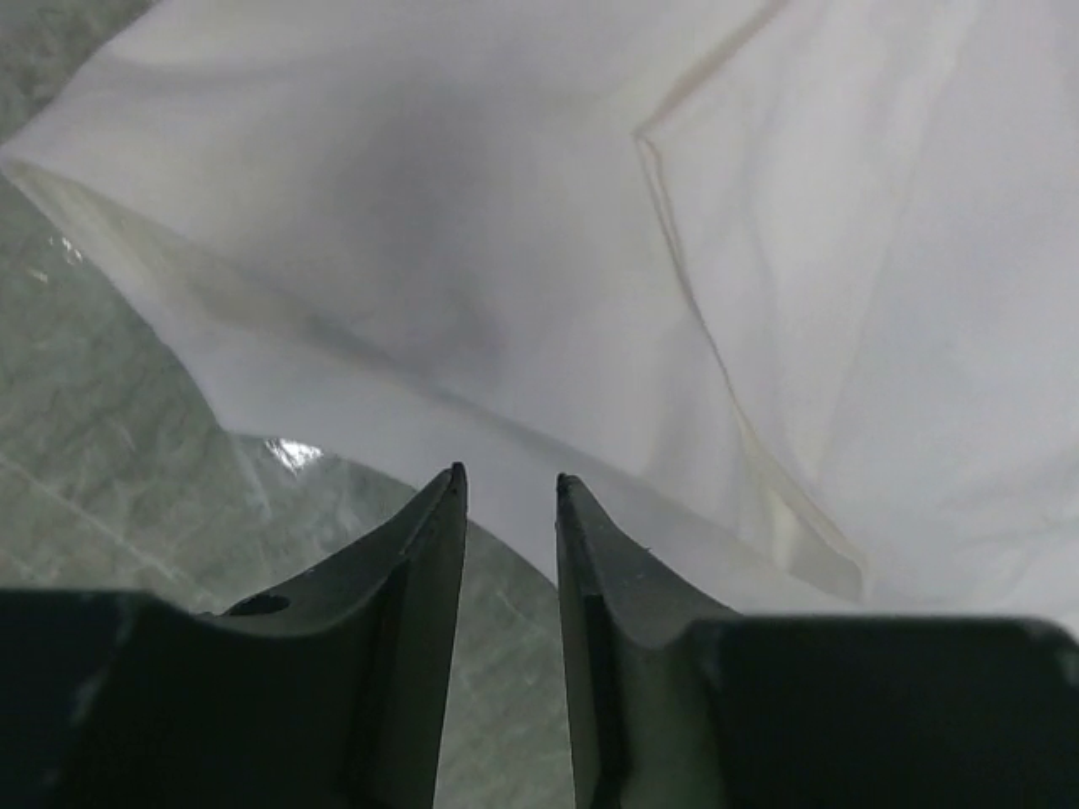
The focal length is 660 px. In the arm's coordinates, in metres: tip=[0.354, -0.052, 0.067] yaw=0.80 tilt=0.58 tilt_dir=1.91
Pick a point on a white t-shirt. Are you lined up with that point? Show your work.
White t-shirt: pixel (506, 253)
Spot straight below the gripper: (467, 401)
Error right in the image: about 0.011 m
Error up in the image: about 0.044 m
Image right, in the arm's axes = (cos(yaw), sin(yaw)) = (cos(0.80), sin(0.80)) = (0.697, 0.717)
Image up, in the arm's axes = (-sin(yaw), cos(yaw)) = (-0.717, 0.697)
Move = error right * image right + error up * image up = 0.011 * (0.697, 0.717) + 0.044 * (-0.717, 0.697) = (-0.024, 0.039) m
Goal = tip + move = (0.354, -0.052) + (-0.024, 0.039) = (0.330, -0.013) m
Length of the move = sqrt((-0.024)^2 + 0.039^2) = 0.046 m
Lined up (within 0.02 m)? 0.046 >= 0.02, so no
